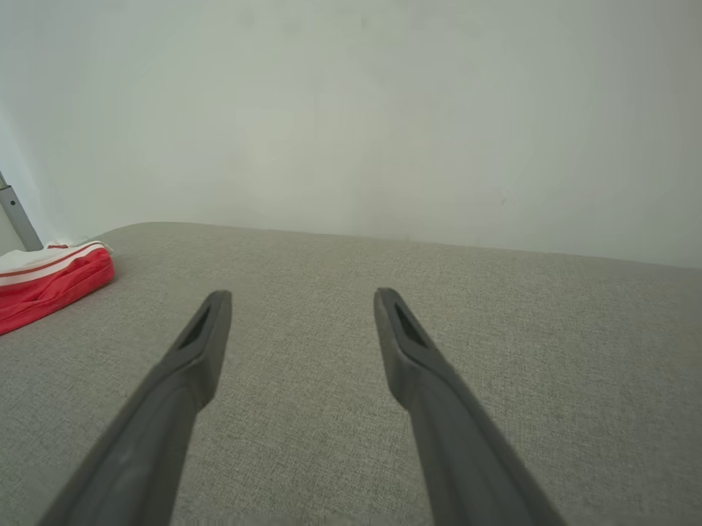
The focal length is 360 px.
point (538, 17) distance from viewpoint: 40.0 cm
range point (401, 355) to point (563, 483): 14.1 cm
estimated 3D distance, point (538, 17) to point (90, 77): 75.0 cm
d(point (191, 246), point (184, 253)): 1.7 cm
